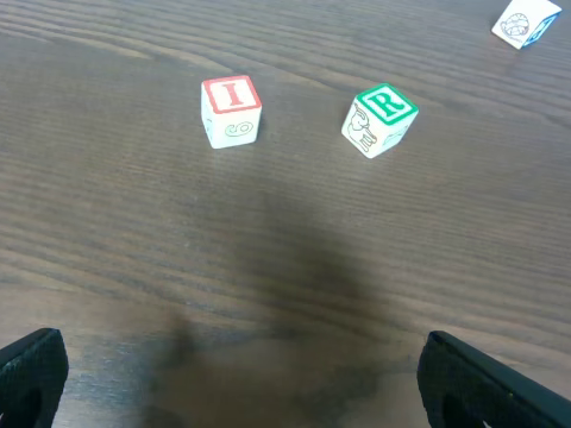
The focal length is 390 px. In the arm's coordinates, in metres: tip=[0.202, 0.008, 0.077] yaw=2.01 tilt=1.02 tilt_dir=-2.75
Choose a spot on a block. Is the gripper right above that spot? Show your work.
Block: at (232, 106)
Spot straight below the gripper: (218, 398)
Error right in the image ~ 0.000 m
Error up in the image ~ 0.149 m
Image right, in the arm's axes = (cos(yaw), sin(yaw)) = (cos(2.01), sin(2.01)) = (-0.425, 0.905)
Image up, in the arm's axes = (-sin(yaw), cos(yaw)) = (-0.905, -0.425)
Move = error right * image right + error up * image up = 0.000 * (-0.425, 0.905) + 0.149 * (-0.905, -0.425) = (-0.135, -0.063) m
Target = tip + move = (0.202, 0.008) + (-0.135, -0.063) = (0.067, -0.055) m
Length of the move = sqrt((-0.135)**2 + (-0.063)**2) = 0.149 m
Lined up (within 0.02 m)? 0.149 >= 0.02, so no
